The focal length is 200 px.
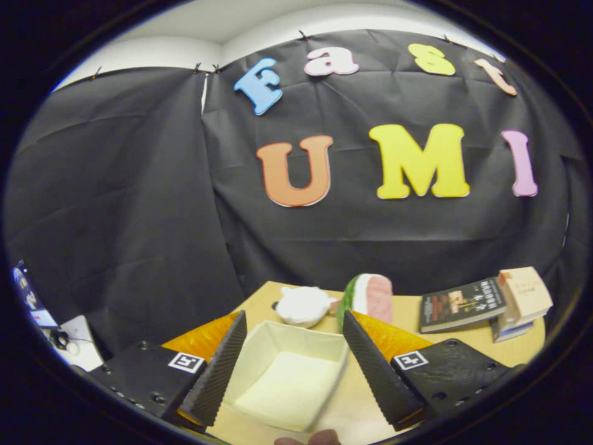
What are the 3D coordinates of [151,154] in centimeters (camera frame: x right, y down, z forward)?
(-62.5, -33.6, 63.2)

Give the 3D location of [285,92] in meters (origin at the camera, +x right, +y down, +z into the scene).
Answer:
(-0.052, -0.677, 0.714)

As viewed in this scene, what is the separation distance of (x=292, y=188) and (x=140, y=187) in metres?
0.654

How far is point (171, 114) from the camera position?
2.173ft

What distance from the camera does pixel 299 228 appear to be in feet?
2.746

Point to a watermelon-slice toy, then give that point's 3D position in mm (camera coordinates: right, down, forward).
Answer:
(368, 295), at (183, 214, 453)

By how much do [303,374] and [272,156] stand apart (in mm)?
883

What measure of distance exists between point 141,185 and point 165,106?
0.461 m

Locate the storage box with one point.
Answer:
[285,377]

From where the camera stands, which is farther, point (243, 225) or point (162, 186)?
point (243, 225)

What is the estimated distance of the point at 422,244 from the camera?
63.6 cm

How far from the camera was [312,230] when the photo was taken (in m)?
0.816

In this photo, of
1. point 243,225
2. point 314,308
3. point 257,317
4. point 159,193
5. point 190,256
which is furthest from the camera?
point 243,225

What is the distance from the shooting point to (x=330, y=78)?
611mm

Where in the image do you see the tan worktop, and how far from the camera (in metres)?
(405,312), 0.498 metres

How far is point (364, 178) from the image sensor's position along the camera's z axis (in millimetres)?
693

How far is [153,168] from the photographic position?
0.652 m

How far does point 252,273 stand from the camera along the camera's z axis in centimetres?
96.4

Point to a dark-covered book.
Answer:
(462, 303)

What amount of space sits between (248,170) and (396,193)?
0.631 m

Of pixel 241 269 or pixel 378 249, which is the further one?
pixel 241 269

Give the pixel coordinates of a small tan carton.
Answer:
(525,295)
